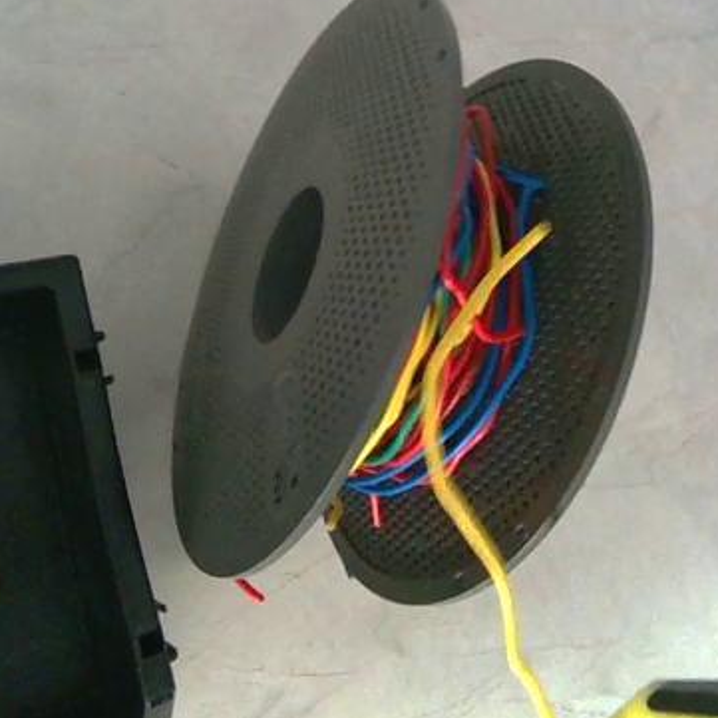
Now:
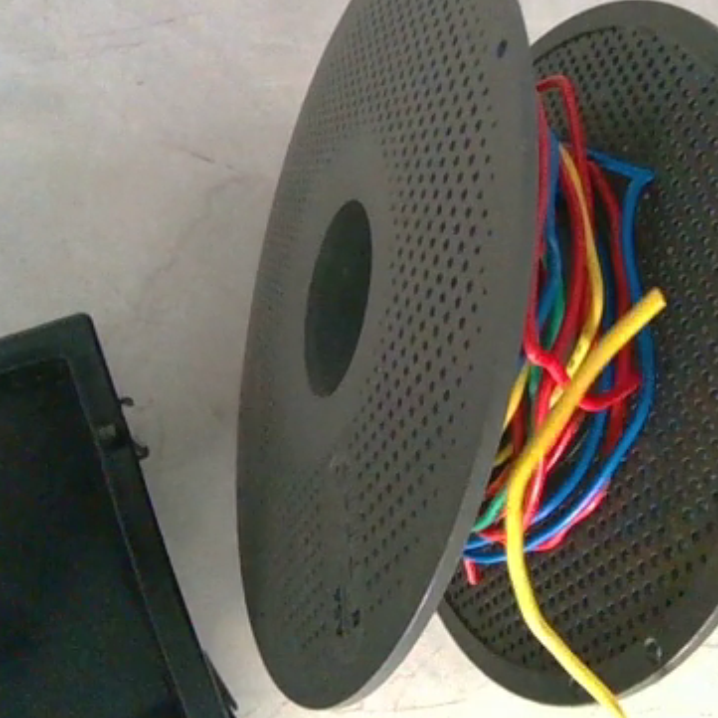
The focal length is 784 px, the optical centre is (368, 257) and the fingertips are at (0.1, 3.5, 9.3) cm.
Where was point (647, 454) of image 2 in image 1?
[526, 389]
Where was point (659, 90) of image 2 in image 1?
[554, 125]
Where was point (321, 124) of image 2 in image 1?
[286, 127]
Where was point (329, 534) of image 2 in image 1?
[272, 433]
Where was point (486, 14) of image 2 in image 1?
[435, 40]
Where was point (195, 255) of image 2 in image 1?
[154, 245]
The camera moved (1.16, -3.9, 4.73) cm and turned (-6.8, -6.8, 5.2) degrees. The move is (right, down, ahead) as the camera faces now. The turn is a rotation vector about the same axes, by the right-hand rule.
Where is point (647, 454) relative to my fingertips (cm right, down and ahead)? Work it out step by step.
Same point in image 1: (526, 389)
Lens distortion: small
With the camera's turn undone = (526, 389) rotated by (6.8, 6.8, -5.2) degrees = (631, 278)
Shift in y = 278 - 454 = -176 px
Pixels from centre = 278 - 257 = 21 px
Depth = (focal length * move down - pixels from centre * move ahead) / shift = (784 * (-3.9) - 21 * 4.73) / (-176) = (-3057.6 - 99.33) / (-176) = -3156.93 / (-176) = 17.9 cm
Right of the camera = (x - centre x) * depth / focal length = (647 - 368) * 17.9 / 784 = 6.4 cm
Down from the camera = (y - centre y) * depth / focal length = (454 - 257) * 17.9 / 784 = 4.5 cm
From the fingertips = (right, down, depth) - fingertips = (6.4, 4.5, 17.9) - (0.1, 3.5, 9.3) = (6.3, 1.0, 8.6) cm
Is that point where the fingertips would close? no
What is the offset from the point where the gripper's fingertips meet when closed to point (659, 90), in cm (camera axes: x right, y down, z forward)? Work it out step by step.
Same point in image 1: (554, 125)
Lens distortion: small
With the camera's turn undone = (554, 125) rotated by (6.8, 6.8, -5.2) degrees = (645, -2)
Shift in y = -2 - 90 = -92 px
Pixels from centre = -2 - 257 = -259 px
Depth = (focal length * move down - pixels from centre * move ahead) / shift = (784 * (-3.9) - (-259) * 4.73) / (-92) = (-3057.6 - (-1225.07)) / (-92) = -1832.53 / (-92) = 19.9 cm
Right of the camera = (x - centre x) * depth / focal length = (659 - 368) * 19.9 / 784 = 7.4 cm
Down from the camera = (y - centre y) * depth / focal length = (90 - 257) * 19.9 / 784 = -4.2 cm
From the fingertips = (right, down, depth) - fingertips = (7.4, -4.2, 19.9) - (0.1, 3.5, 9.3) = (7.3, -7.7, 10.6) cm
Is that point where the fingertips would close? no
